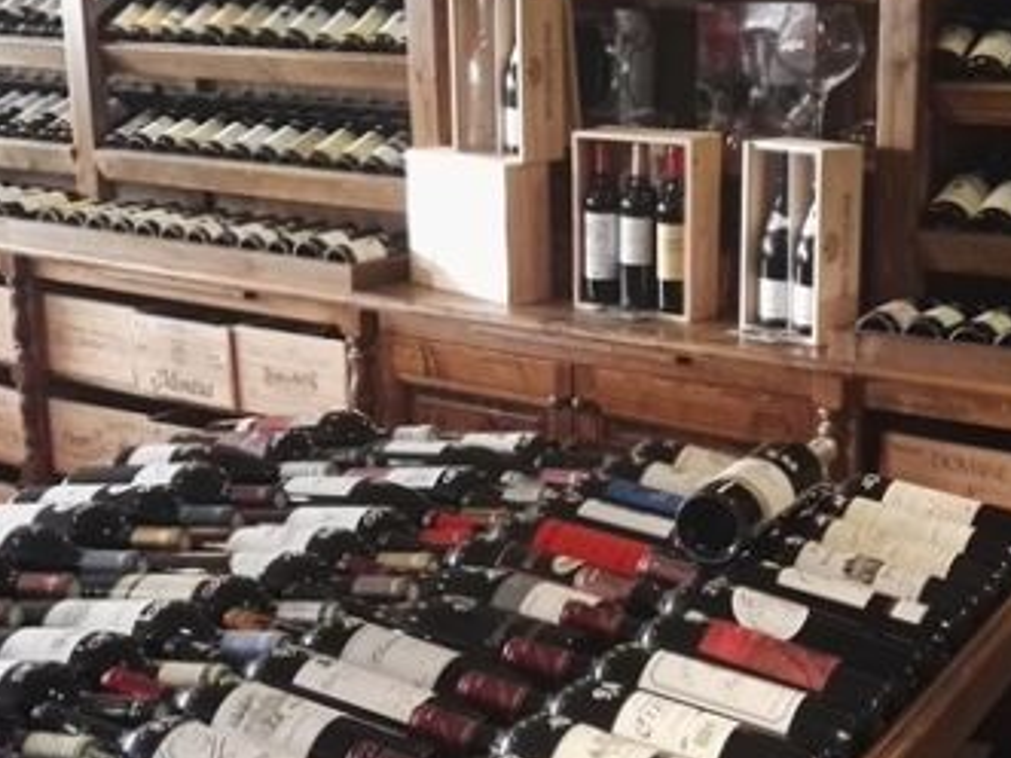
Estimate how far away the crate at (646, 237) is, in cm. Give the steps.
Edges: (646, 128), (646, 316)
Physical size ~ 36.6 cm
Size in the image = 316 - 128 = 188 px
Focal length ~ 1740 px
Depth = focal length * physical size / size in the image = 1740 * 36.6 / 188 = 338.7 cm
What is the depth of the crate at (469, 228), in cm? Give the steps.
Edges: (478, 153), (478, 301)
Physical size ~ 30.3 cm
Size in the image = 301 - 153 = 148 px
Depth = focal length * physical size / size in the image = 1740 * 30.3 / 148 = 356.2 cm
